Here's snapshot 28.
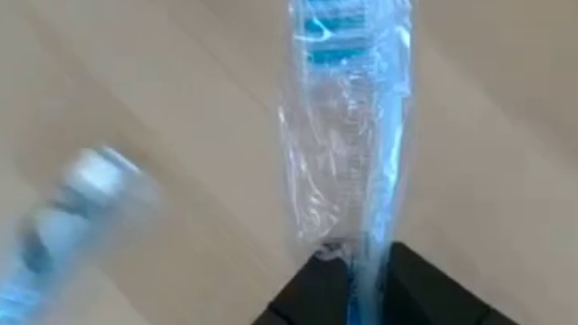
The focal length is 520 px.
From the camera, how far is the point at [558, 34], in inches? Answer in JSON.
{"value_in": 6.7}
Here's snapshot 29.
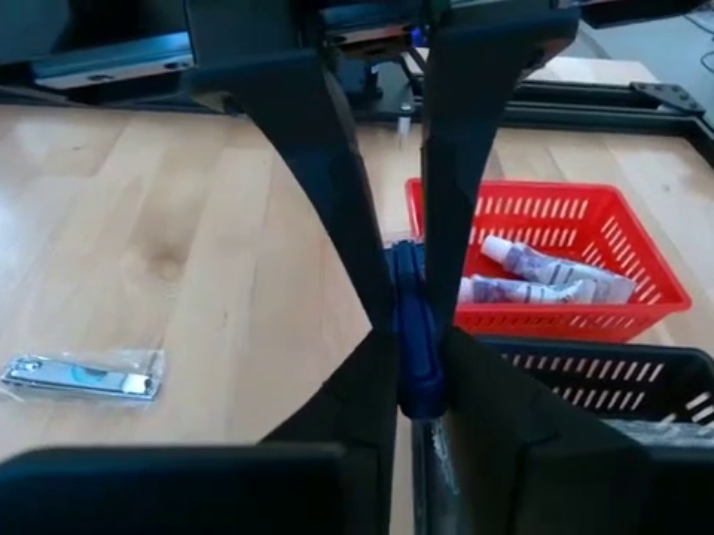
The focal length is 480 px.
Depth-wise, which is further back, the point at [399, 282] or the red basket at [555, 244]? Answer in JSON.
{"value": "red basket at [555, 244]"}
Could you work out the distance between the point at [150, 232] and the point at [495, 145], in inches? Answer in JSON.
{"value_in": 12.7}
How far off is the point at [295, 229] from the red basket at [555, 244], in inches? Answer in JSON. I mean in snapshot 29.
{"value_in": 7.7}
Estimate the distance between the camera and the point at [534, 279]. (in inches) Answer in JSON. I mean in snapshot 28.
{"value_in": 6.3}
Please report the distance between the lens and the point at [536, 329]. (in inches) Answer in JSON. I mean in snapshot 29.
{"value_in": 10.8}
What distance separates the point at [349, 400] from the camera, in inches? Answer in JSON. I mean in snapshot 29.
{"value_in": 2.7}
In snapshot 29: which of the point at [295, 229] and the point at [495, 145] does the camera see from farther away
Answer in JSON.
{"value": "point at [495, 145]"}
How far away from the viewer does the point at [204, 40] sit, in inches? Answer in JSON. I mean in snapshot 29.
{"value_in": 3.9}
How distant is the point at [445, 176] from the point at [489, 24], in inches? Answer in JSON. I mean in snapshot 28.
{"value_in": 2.1}
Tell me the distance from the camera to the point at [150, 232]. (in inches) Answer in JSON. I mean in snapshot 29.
{"value_in": 14.1}
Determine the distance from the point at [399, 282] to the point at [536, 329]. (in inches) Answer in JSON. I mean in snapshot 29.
{"value_in": 6.9}
